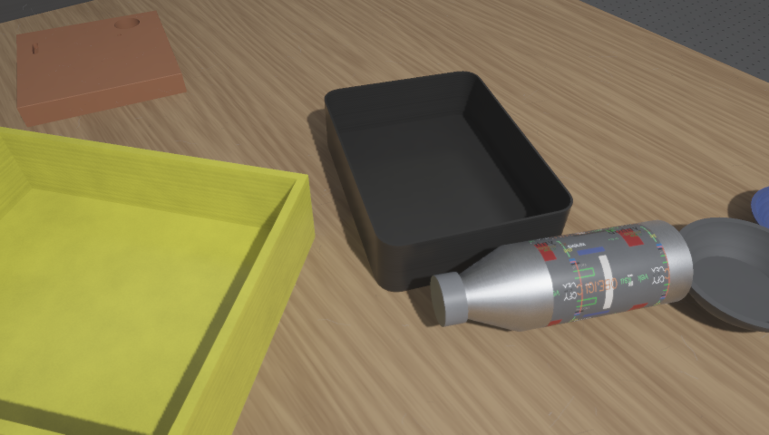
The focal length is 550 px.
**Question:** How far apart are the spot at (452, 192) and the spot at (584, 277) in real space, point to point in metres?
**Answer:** 0.138 metres

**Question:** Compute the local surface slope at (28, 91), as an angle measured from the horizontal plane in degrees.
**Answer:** 0 degrees

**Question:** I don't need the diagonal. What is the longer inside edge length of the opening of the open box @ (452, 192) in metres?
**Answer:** 0.171 metres

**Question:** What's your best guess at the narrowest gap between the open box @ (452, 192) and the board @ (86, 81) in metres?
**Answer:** 0.155 metres

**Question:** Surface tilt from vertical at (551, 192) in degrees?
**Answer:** 0 degrees

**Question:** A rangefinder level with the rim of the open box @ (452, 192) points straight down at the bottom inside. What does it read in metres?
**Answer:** 0.043 metres

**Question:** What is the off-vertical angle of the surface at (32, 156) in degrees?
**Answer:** 0 degrees

